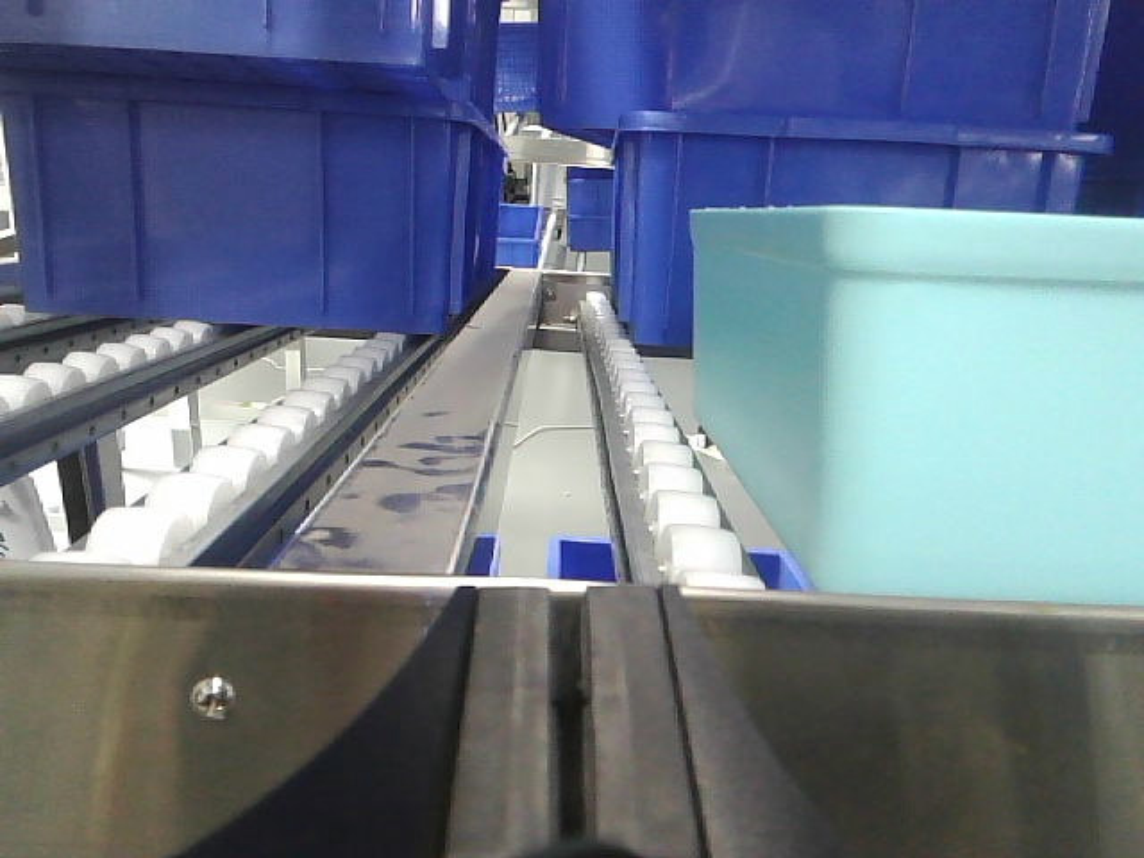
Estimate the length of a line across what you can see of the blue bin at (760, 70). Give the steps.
Real size ≈ 42.3 cm
Edge pixels: (540, 70), (1094, 70)
Size in the image = 1094 − 540 = 554 px
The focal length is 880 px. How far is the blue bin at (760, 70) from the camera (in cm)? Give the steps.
Depth = focal length × real size ÷ size in the image = 880 × 42.3 ÷ 554 = 67.2 cm
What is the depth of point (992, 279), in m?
0.209
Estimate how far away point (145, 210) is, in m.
0.642
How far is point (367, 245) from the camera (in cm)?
65.5
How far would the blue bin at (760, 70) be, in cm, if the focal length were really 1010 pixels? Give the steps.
Depth = focal length × real size ÷ size in the image = 1010 × 42.3 ÷ 554 = 77.1 cm
